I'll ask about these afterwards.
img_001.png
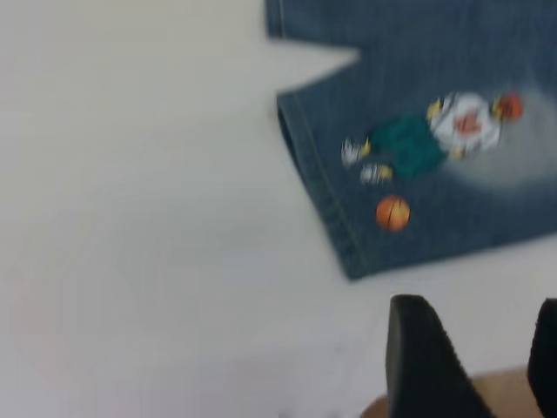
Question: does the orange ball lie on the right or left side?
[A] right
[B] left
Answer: A

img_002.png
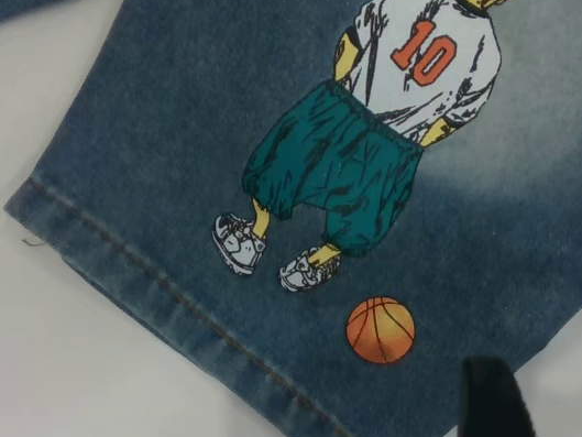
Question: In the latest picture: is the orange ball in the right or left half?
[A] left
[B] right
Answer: B

